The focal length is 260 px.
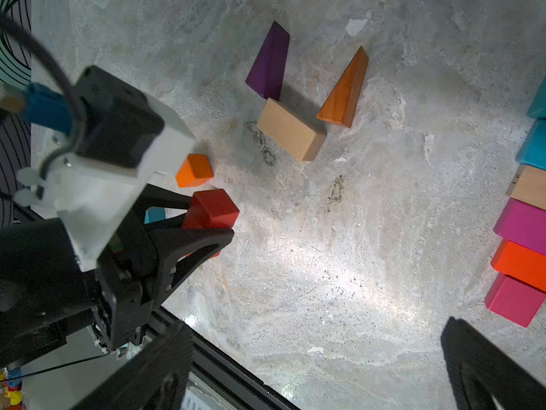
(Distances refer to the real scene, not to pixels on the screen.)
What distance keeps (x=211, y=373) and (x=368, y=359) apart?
222mm

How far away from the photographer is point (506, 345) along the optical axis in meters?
0.188

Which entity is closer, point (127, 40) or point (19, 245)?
point (19, 245)

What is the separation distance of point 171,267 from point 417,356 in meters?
0.229

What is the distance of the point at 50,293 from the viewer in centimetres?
17.1

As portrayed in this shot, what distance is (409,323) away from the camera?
226 millimetres

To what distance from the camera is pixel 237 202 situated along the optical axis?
1.024 feet

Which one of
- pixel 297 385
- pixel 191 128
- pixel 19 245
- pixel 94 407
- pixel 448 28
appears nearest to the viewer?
pixel 94 407

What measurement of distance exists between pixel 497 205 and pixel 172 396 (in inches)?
9.47

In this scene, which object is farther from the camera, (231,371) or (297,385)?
(231,371)

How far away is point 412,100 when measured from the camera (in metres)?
0.209

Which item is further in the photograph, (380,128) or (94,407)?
(380,128)

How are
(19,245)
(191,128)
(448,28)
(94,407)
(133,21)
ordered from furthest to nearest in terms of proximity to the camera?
(133,21), (191,128), (448,28), (19,245), (94,407)

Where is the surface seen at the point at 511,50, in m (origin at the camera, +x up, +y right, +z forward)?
(0.110, 0.181, 0.170)

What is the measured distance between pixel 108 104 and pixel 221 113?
0.613 feet

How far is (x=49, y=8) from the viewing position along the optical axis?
454 millimetres

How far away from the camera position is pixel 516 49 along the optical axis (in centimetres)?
16.9

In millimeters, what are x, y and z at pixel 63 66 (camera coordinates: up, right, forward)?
(197, -313, 452)

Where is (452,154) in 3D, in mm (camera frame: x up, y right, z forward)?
(40, 151, 196)

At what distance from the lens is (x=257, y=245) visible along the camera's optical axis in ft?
0.997

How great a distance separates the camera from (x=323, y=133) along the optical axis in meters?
0.248

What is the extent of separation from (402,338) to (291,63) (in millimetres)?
276

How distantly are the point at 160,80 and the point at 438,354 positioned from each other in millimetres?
424
